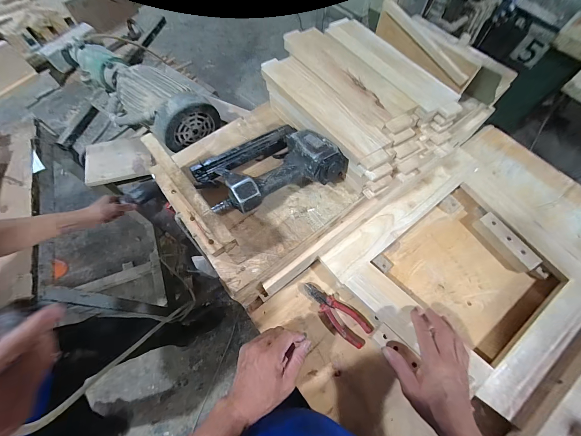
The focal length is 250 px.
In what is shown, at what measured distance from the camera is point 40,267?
25.86 inches

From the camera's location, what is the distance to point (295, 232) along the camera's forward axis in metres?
0.444

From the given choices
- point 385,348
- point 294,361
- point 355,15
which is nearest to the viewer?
point 294,361

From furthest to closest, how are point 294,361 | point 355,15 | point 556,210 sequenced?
point 355,15, point 556,210, point 294,361

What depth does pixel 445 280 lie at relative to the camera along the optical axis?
55.5cm

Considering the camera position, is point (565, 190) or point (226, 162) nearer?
point (226, 162)

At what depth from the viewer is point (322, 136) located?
0.444 metres

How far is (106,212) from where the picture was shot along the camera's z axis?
0.651m

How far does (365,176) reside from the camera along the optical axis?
432mm

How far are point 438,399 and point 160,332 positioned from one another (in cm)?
97.7

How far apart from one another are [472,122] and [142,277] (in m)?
1.574

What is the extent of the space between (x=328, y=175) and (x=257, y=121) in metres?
0.221

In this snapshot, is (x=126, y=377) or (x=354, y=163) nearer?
(x=354, y=163)

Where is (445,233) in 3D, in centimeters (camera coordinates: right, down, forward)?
(36.2, 3.5, 59.5)

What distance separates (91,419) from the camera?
698 mm

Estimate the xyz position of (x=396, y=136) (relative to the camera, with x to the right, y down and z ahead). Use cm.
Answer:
(18.1, -13.8, 43.5)

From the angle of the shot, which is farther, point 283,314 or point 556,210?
point 556,210

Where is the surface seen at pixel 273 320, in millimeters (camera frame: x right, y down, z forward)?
(-34, 210, 525)

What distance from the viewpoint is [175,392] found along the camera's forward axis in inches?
47.54

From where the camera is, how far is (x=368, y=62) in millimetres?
471

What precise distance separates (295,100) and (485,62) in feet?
1.551

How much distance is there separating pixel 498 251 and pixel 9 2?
6.087 ft

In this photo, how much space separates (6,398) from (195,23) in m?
2.779
